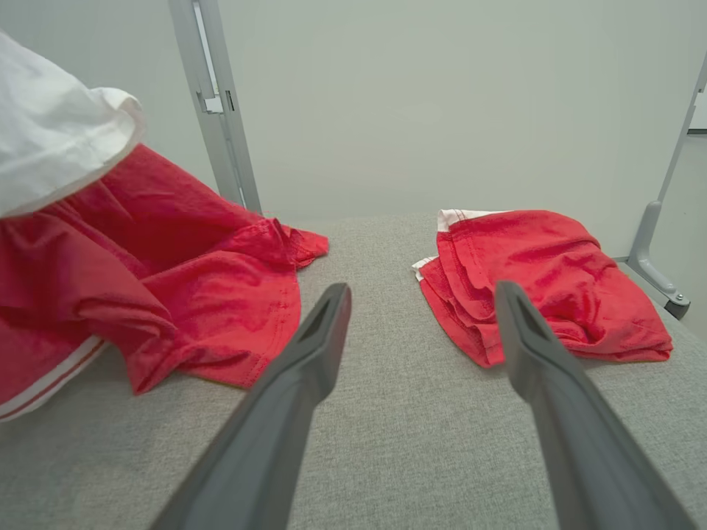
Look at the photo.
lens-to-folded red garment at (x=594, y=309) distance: 0.269 metres
